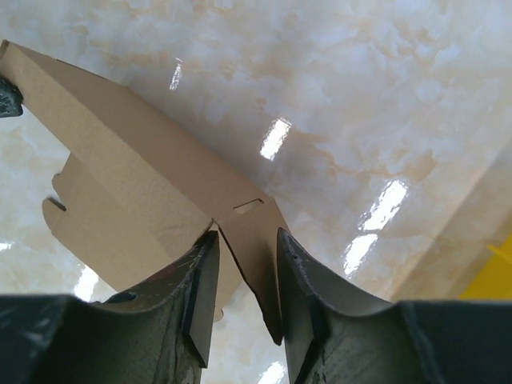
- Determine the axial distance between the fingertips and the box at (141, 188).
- 0.007 metres forward.
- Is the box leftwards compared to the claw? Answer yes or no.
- yes
